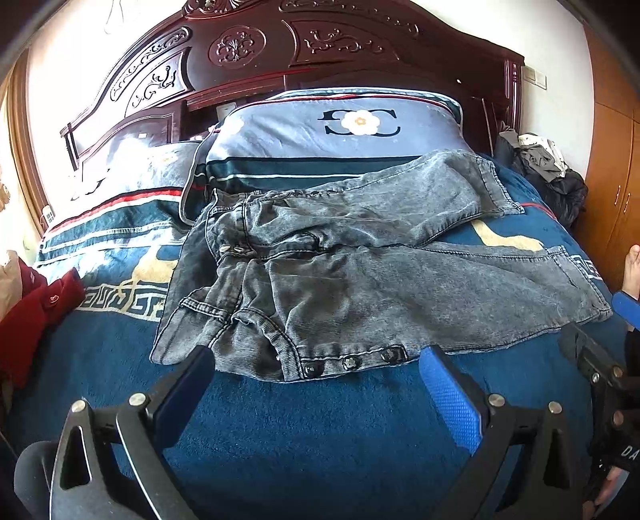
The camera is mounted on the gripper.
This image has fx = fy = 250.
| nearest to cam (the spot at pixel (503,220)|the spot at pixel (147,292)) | The spot at pixel (147,292) |
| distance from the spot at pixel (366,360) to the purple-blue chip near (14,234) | No purple-blue chip visible |
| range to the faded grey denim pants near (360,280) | 290mm |
